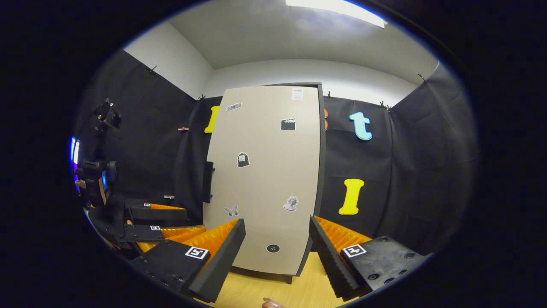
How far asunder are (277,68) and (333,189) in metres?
1.857

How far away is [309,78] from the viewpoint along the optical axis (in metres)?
1.419

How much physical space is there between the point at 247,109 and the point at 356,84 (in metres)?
1.666

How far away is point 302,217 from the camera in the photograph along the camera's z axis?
324mm

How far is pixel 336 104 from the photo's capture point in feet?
3.022

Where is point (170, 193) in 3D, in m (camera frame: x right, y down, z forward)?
(-0.856, 0.340, 0.857)

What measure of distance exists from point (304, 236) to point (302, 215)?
2.80 inches

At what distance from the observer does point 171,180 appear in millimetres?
888

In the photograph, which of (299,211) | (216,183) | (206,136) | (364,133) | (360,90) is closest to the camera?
(299,211)

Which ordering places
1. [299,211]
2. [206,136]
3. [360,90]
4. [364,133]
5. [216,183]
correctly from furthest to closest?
[360,90]
[206,136]
[364,133]
[216,183]
[299,211]

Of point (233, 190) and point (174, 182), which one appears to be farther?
point (174, 182)

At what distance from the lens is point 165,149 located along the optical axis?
85.5 cm

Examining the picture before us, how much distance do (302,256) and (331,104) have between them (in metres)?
1.076

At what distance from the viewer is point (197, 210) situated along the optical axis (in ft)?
2.934

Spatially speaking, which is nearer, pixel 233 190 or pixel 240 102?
pixel 233 190

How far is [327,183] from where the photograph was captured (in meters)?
0.827

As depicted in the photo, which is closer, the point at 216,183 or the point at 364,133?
the point at 216,183

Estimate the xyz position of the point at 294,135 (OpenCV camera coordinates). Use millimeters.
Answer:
(56, -70, 379)

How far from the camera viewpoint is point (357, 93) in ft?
4.086

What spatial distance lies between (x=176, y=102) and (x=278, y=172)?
122.2 centimetres

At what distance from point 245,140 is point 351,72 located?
1.984m

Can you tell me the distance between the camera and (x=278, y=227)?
1.075ft

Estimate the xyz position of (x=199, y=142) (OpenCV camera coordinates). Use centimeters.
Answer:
(-61.9, -13.7, 101.2)
